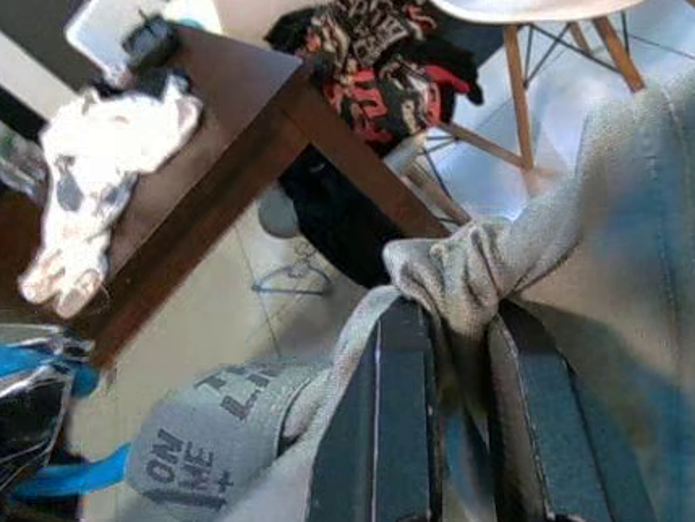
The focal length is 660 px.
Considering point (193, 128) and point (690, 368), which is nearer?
point (690, 368)

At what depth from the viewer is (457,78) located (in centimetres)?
99.6

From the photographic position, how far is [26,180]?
1.102m

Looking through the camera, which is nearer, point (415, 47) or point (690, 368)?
point (690, 368)

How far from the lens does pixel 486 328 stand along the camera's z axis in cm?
9.2

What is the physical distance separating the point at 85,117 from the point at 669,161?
0.887 m

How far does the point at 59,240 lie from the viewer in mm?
791

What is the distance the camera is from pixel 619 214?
9.1cm

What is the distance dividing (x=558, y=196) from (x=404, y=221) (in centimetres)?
71.7

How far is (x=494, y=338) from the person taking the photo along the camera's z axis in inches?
3.53

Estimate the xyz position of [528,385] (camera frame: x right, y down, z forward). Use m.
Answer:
(0.022, 0.015, 0.078)

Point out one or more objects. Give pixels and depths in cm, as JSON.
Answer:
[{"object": "garment", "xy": [475, 271], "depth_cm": 9.5}]

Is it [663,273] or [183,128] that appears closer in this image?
[663,273]

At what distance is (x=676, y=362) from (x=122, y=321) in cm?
67.4

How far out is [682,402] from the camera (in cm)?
10.2

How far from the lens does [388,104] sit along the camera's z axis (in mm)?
979

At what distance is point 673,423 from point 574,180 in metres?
0.044

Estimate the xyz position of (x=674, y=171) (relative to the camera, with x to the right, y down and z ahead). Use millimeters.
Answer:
(46, -13, 88)
